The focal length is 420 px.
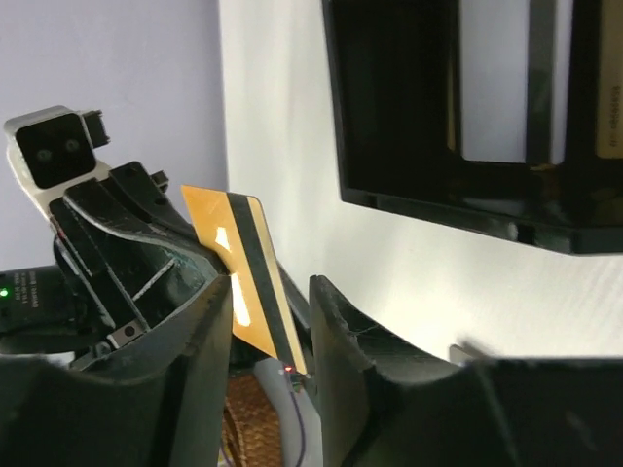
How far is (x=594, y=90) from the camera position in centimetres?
19.1

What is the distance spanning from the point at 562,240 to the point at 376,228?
0.758 ft

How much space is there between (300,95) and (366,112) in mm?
216

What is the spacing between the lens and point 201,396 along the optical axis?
0.090m

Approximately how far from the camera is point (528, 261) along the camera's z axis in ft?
0.798

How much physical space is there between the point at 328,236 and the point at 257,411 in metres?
0.456

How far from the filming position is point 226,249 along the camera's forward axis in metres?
0.180

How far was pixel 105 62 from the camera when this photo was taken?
598 mm

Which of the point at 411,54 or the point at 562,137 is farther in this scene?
the point at 411,54

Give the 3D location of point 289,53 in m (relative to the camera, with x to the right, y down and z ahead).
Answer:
(-0.024, -0.189, 0.439)

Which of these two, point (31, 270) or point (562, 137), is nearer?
point (562, 137)

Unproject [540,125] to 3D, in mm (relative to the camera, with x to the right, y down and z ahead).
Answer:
(99, -47, 191)

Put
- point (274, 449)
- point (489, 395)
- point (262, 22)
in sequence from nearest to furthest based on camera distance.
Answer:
point (489, 395) < point (262, 22) < point (274, 449)

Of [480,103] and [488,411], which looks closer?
[488,411]

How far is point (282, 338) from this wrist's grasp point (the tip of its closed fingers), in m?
0.042

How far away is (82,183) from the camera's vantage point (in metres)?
0.238

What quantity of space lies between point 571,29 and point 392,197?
0.316 ft

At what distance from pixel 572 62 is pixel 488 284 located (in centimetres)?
13.5

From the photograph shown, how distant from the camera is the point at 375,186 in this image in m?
0.237

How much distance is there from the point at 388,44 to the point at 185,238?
0.155 meters

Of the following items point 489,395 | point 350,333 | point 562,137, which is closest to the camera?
point 489,395

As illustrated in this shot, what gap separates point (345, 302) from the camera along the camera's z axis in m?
0.115

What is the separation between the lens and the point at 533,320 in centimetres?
24.8

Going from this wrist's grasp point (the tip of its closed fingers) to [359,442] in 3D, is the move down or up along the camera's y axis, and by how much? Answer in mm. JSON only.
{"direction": "down", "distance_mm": 17}

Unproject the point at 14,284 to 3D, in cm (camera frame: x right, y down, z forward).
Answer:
(-20.7, 3.6, 27.3)

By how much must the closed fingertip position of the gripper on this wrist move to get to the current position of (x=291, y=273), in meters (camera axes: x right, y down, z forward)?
(-0.013, 0.038, 0.424)

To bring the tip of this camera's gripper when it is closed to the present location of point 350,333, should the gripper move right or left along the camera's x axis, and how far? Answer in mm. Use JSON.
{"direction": "right", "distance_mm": 23}
